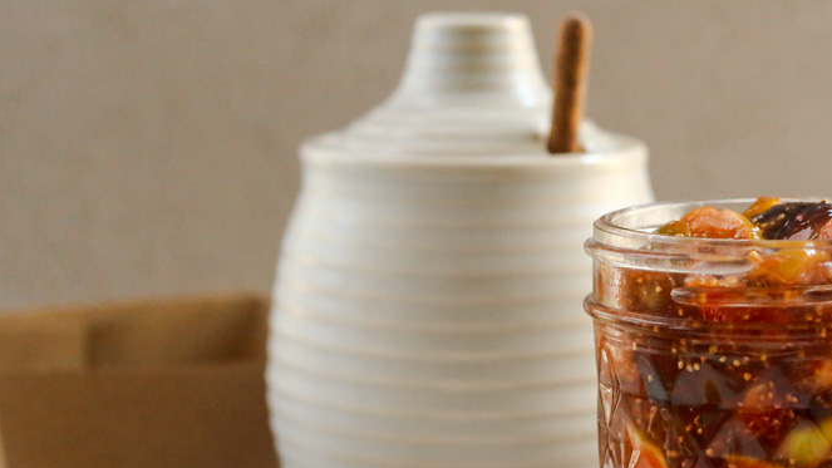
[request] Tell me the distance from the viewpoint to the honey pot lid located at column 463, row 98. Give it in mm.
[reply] 618 mm
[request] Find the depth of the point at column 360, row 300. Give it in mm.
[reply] 614 mm
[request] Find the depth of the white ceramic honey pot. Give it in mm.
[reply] 606 mm
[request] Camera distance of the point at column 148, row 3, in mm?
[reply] 774 mm
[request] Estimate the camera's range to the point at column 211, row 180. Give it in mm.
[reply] 792 mm
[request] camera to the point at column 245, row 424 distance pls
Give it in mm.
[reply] 683 mm
